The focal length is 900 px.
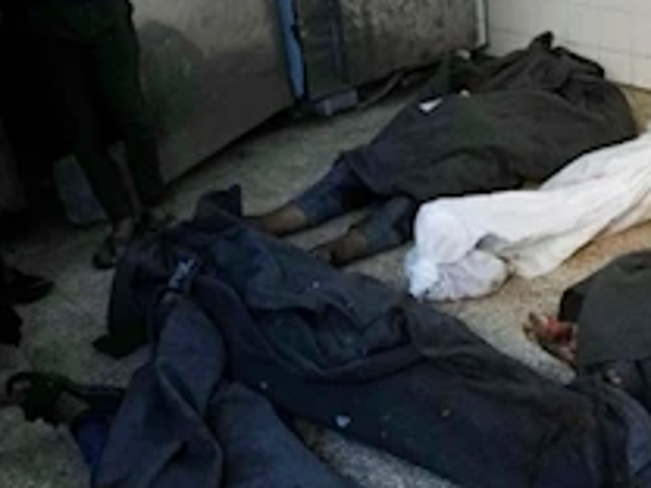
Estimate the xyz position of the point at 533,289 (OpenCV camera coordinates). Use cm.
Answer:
(52, 12, 221)

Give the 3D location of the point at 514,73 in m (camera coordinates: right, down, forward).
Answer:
(0.67, -0.60, 3.09)

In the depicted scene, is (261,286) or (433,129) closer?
(261,286)

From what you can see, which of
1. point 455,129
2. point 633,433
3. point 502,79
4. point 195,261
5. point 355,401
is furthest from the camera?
point 502,79

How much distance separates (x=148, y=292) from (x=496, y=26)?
225cm

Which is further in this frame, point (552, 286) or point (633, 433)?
point (552, 286)

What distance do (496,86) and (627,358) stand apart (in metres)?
1.68

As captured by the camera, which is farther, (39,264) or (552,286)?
(39,264)

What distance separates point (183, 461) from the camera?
1.57 m

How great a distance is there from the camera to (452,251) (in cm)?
220

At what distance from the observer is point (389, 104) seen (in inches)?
141

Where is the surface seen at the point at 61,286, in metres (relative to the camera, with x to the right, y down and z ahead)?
(-0.67, 0.10, 2.64)

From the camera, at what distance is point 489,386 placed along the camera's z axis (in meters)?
1.62

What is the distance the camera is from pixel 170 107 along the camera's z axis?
2.99m

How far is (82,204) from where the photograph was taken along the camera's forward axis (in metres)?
2.90

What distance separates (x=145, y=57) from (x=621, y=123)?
1.51 metres

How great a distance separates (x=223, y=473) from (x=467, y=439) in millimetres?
412

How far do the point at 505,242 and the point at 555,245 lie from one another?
149mm

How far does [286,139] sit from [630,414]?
86.0 inches

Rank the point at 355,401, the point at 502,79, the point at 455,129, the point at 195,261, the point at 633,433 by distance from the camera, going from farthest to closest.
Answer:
the point at 502,79 > the point at 455,129 > the point at 195,261 > the point at 355,401 > the point at 633,433

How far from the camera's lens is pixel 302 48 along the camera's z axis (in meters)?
3.32

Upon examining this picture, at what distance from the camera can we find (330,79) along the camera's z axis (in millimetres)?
3429

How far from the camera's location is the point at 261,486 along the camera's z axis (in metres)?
1.46
